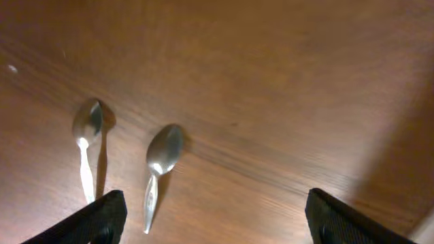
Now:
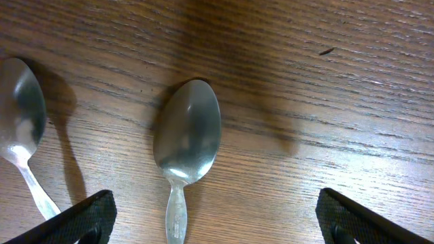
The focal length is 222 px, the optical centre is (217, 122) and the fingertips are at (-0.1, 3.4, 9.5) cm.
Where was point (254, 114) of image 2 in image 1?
[201, 147]
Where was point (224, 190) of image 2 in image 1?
[180, 185]
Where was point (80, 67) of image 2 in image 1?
[122, 109]
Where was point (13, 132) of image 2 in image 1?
[83, 130]
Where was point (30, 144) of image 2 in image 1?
[91, 139]
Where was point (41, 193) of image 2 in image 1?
[87, 166]
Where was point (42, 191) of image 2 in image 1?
[87, 166]
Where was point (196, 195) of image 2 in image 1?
[165, 185]
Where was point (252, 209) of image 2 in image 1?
[194, 201]
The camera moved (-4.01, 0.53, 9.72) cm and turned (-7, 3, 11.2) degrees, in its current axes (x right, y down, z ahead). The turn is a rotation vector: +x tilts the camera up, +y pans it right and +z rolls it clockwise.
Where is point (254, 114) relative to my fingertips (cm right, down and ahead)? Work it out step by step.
Same point in image 1: (201, 147)
Lens distortion: small
Corrected for the turn = (201, 147) rotated by (7, -3, -11.2) degrees = (192, 124)
Shift in x = 192 - 254 = -62 px
Pixels from centre = 192 - 217 = -25 px
Depth = (focal length * move right - pixels from centre * move ahead) / shift = (222 * (-4.01) - (-25) * 9.72) / (-62) = (-890.22 - (-243)) / (-62) = -647.22 / (-62) = 10.4 cm
Right of the camera = (x - centre x) * depth / focal length = (254 - 217) * 10.4 / 222 = 1.7 cm
Down from the camera = (y - centre y) * depth / focal length = (114 - 122) * 10.4 / 222 = -0.4 cm
From the fingertips = (right, down, depth) - fingertips = (1.7, -0.4, 10.4) - (-0.1, 3.4, 9.5) = (1.8, -3.8, 0.9) cm
Would closing now pinch that exact spot? no
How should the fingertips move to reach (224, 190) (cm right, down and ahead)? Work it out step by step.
Same point in image 1: (180, 185)
Lens distortion: small
Corrected for the turn = (180, 185) rotated by (7, -3, -11.2) degrees = (179, 164)
Shift in x = 179 - 224 = -45 px
Pixels from centre = 179 - 217 = -38 px
Depth = (focal length * move right - pixels from centre * move ahead) / shift = (222 * (-4.01) - (-38) * 9.72) / (-45) = (-890.22 - (-369.36)) / (-45) = -520.86 / (-45) = 11.6 cm
Right of the camera = (x - centre x) * depth / focal length = (224 - 217) * 11.6 / 222 = 0.4 cm
Down from the camera = (y - centre y) * depth / focal length = (190 - 122) * 11.6 / 222 = 3.6 cm
From the fingertips = (right, down, depth) - fingertips = (0.4, 3.6, 11.6) - (-0.1, 3.4, 9.5) = (0.5, 0.2, 2.1) cm
Would closing now pinch that exact spot? no
